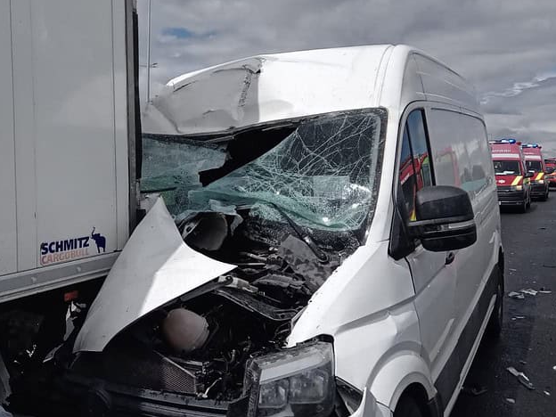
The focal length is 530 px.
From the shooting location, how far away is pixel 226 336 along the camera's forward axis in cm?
230

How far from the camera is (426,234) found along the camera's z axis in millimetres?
2508

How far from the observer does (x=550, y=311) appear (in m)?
6.85

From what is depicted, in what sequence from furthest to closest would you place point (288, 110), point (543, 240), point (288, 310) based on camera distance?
point (543, 240) > point (288, 110) > point (288, 310)

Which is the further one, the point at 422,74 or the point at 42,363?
the point at 422,74

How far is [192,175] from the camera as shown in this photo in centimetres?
331

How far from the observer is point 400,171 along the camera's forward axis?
107 inches

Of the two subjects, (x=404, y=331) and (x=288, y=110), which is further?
(x=288, y=110)

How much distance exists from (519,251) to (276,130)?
31.5ft

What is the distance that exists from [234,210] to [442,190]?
1.09 meters

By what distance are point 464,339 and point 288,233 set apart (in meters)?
1.64

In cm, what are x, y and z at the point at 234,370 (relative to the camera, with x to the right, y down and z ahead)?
(-17, 62, 205)

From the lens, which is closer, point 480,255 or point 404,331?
point 404,331

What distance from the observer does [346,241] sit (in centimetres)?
247

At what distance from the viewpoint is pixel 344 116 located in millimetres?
2904

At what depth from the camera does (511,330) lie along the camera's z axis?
6.11 m

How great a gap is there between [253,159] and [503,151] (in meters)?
19.1

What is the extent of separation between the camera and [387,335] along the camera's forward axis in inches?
85.9

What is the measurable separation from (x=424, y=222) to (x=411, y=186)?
0.40m

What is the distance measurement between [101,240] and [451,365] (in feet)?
6.85

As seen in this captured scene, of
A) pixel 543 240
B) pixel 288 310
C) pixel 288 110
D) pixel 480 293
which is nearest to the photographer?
pixel 288 310

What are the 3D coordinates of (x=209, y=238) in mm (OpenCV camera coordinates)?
(-365, 159, 2833)

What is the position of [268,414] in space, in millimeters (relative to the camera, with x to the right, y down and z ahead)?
(-33, 707, 1831)
